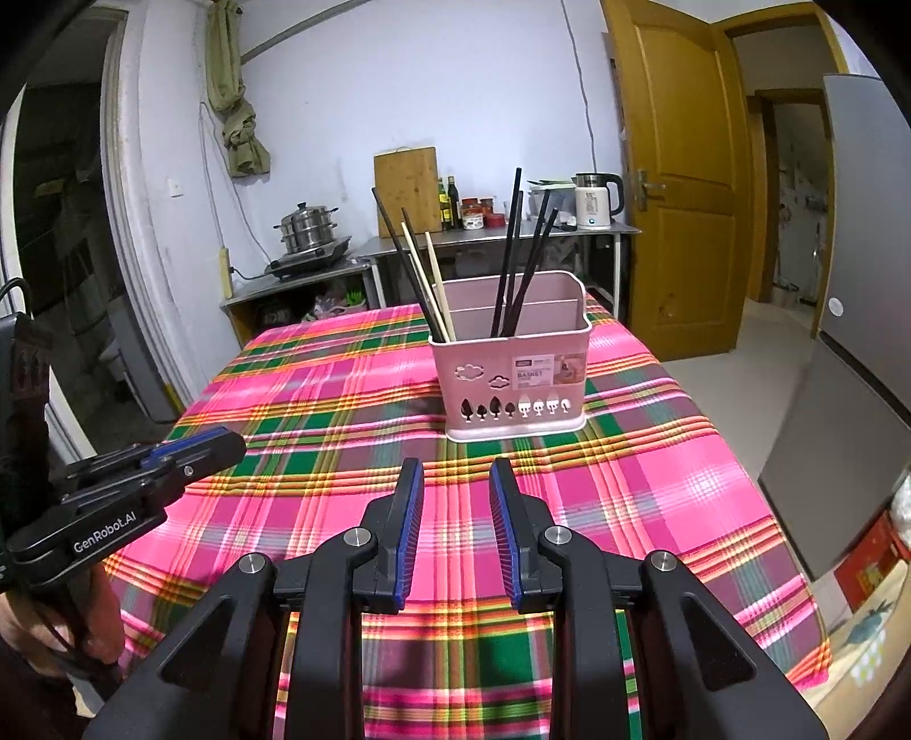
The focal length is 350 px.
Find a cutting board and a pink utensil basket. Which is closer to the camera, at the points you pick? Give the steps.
Cutting board: at (406, 176), depth ≈ 148.5 cm
Pink utensil basket: at (523, 383), depth ≈ 32.2 cm
Comparison: 32.2 < 148.5
Closer to the camera: pink utensil basket
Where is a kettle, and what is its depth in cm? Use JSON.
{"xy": [596, 214], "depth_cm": 119.7}
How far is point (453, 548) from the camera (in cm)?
25.3
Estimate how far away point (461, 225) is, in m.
1.61
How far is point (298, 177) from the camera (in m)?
1.49
